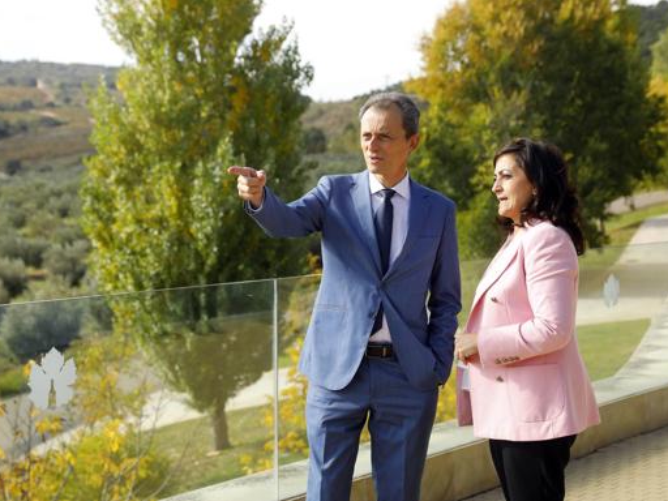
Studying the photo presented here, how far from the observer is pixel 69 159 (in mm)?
59379

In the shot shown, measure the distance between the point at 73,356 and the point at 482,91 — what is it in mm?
25530

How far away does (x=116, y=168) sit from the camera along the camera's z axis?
39.3ft

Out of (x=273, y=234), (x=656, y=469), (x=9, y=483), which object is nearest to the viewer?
(x=273, y=234)

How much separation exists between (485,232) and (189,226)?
14.3 m

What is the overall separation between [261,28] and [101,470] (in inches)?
356

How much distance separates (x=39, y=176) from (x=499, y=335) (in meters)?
54.5

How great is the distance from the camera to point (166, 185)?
37.6ft

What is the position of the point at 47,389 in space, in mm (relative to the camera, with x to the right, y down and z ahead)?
(-1011, 491, 3677)

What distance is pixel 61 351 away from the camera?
3714 mm

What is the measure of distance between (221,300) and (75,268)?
37414 mm

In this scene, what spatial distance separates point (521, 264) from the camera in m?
3.17

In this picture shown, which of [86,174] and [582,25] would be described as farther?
[582,25]

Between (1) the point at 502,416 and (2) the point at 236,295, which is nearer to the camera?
(1) the point at 502,416

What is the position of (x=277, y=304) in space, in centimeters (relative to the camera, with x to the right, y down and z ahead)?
(-25, 24, 457)

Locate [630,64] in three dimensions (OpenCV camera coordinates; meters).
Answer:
(8.65, -5.42, 30.29)

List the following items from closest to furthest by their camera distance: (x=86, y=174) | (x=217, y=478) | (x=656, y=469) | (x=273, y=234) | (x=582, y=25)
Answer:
(x=273, y=234)
(x=217, y=478)
(x=656, y=469)
(x=86, y=174)
(x=582, y=25)

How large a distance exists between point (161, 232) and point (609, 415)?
6192 mm

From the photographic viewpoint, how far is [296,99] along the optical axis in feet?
40.9

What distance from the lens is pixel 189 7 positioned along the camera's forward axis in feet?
38.9

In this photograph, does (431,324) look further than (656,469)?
No

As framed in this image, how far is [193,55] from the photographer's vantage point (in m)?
12.0

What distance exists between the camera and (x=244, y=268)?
11.3 m
